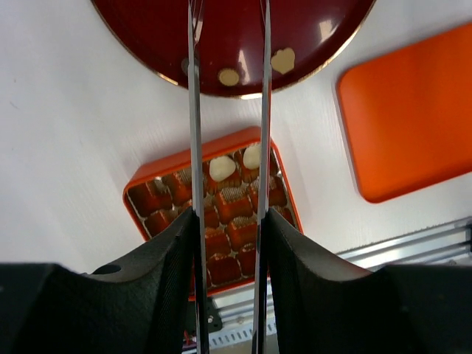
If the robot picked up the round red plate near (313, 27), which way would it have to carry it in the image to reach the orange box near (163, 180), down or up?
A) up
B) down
B) down
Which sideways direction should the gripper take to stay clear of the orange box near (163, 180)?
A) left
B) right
B) right
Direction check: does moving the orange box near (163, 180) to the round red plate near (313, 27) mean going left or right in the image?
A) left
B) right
B) right
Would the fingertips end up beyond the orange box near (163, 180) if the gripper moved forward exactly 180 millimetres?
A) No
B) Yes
B) Yes
